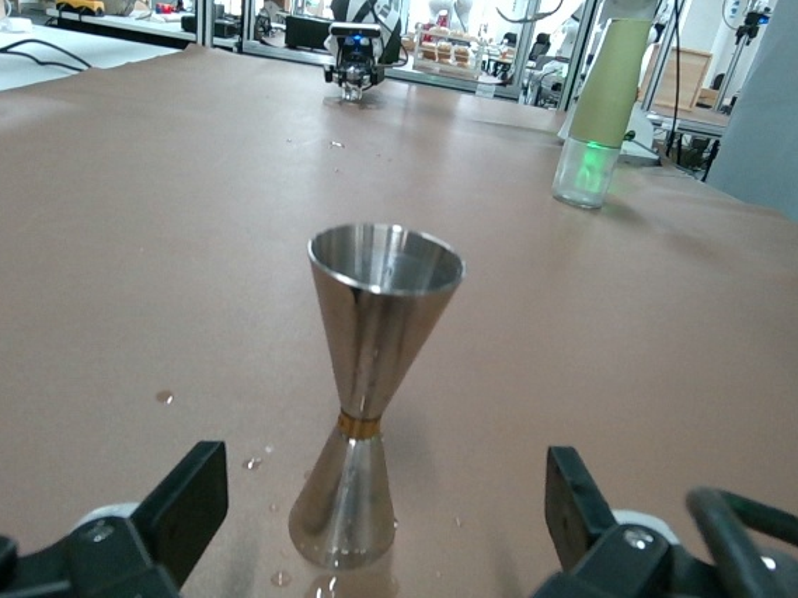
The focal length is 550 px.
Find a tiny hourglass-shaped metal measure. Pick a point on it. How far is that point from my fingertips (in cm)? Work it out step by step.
Where the fingertips would meet: pixel (386, 472), depth ≈ 16.4 cm
Tiny hourglass-shaped metal measure: pixel (370, 316), depth ≈ 15.0 cm
Forward = object depth - fingertip depth = 15.0 - 16.4 = -1.4 cm
Right of the fingertips ≈ -0.3 cm
Down from the fingertips ≈ -4.9 cm
Total distance = √(forward² + right² + down²) = √((-1.4)² + (-0.3)² + (-4.9)²) = 5.1 cm
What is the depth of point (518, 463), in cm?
26.2
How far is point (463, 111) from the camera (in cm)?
138.9
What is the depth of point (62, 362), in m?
0.268
